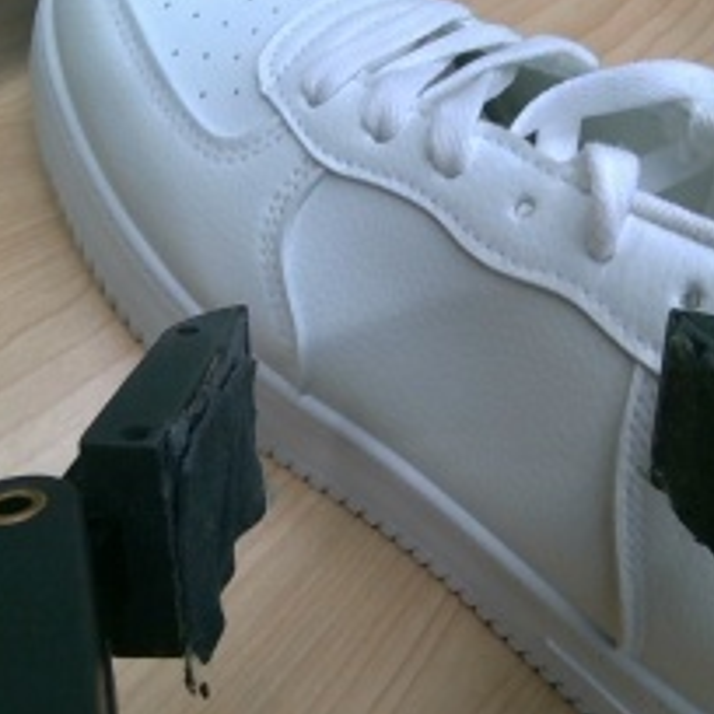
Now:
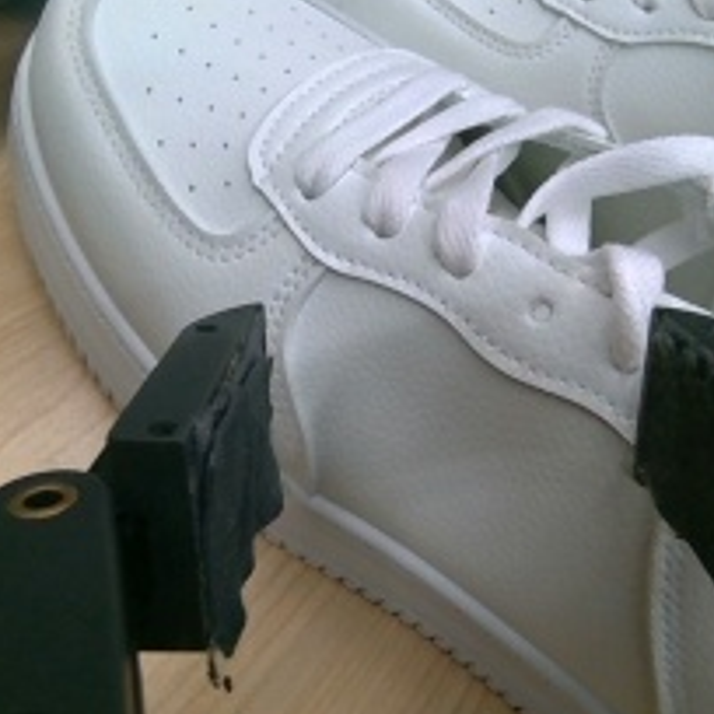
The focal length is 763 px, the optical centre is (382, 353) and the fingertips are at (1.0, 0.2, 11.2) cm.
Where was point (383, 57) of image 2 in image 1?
out of view
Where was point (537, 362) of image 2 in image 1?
[518, 254]
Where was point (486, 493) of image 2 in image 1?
[464, 387]
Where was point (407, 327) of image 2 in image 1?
[399, 225]
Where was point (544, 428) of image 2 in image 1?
[522, 319]
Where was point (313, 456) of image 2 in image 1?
[303, 353]
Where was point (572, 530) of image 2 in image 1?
[545, 421]
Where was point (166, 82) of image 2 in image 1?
out of view
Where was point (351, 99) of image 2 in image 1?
[358, 22]
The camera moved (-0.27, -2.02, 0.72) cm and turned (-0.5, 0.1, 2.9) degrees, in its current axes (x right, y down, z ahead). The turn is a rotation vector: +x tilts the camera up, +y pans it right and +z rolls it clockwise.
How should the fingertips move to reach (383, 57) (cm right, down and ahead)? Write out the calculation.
Same point in image 1: out of view, so can't triangulate
Depth by eye ≈ 16.6 cm
Right of the camera = (x - centre x) · depth / focal length = (383 - 382) · 16.6 / 763 = 0.0 cm
Down from the camera = (y - centre y) · depth / focal length = (57 - 353) · 16.6 / 763 = -6.4 cm
Offset = (right, down, depth) - fingertips = (0.0, -6.4, 16.6) - (1.0, 0.2, 11.2) = (-1.0, -6.6, 5.4) cm
If I closed now, would that point be between the fingertips? no
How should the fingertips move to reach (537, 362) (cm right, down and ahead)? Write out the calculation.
Same point in image 1: (518, 254)
Lens distortion: small
Corrected for the turn = (518, 254) rotated by (0.5, -0.1, -2.9) degrees = (511, 241)
Parallax in y = 241 - 362 = -121 px
Pixels from centre = 241 - 353 = -112 px
Depth = (focal length · move down - pixels from centre · move ahead) / parallax = (763 · (-2.02) - (-112) · 0.72) / (-121) = (-1541.26 - (-80.64)) / (-121) = -1460.62 / (-121) = 12.1 cm
Right of the camera = (x - centre x) · depth / focal length = (537 - 382) · 12.1 / 763 = 2.5 cm
Down from the camera = (y - centre y) · depth / focal length = (362 - 353) · 12.1 / 763 = 0.1 cm
Offset = (right, down, depth) - fingertips = (2.5, 0.1, 12.1) - (1.0, 0.2, 11.2) = (1.5, -0.1, 0.9) cm
If I closed now, would that point be between the fingertips? maybe
